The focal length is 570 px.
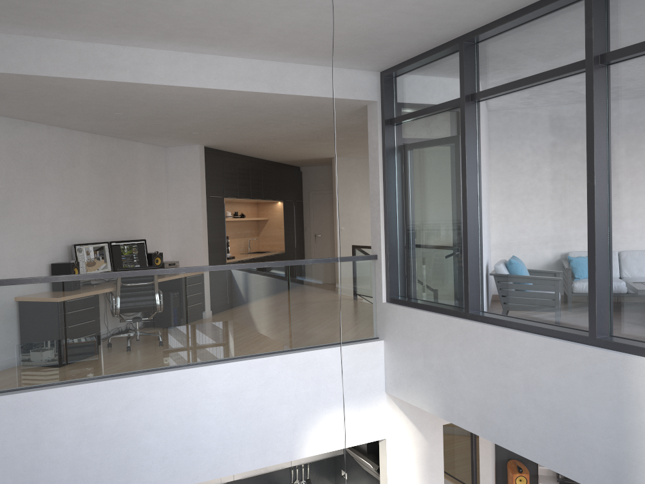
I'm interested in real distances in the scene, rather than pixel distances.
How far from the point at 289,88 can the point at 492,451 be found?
18.4 feet

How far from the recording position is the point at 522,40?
172 inches

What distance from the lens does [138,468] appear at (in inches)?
194

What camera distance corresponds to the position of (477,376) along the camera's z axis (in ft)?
15.6

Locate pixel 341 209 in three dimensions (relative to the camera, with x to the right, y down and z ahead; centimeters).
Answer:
(38, -64, 1133)

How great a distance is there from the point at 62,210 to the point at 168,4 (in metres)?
3.86

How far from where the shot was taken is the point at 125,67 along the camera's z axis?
479 centimetres

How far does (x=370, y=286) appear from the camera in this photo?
19.8 feet

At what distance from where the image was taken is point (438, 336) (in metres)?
5.18

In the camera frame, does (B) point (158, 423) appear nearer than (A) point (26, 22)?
No

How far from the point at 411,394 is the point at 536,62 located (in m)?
3.24

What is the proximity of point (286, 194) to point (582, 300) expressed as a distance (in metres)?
8.73

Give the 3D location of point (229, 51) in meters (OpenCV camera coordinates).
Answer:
(-0.82, -1.68, 5.04)

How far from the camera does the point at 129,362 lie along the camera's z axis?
4.96 meters

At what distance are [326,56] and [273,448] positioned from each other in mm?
3743

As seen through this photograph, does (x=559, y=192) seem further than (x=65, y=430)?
No

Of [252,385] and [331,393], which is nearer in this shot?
[252,385]

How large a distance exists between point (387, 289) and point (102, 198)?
4.09 metres

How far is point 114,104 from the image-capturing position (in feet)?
18.6

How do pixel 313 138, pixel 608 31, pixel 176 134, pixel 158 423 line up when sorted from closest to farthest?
pixel 608 31 < pixel 158 423 < pixel 176 134 < pixel 313 138

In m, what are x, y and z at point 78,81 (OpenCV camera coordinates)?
(-2.02, -1.33, 4.73)

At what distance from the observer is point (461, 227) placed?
16.7ft

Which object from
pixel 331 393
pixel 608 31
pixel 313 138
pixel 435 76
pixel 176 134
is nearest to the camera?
pixel 608 31
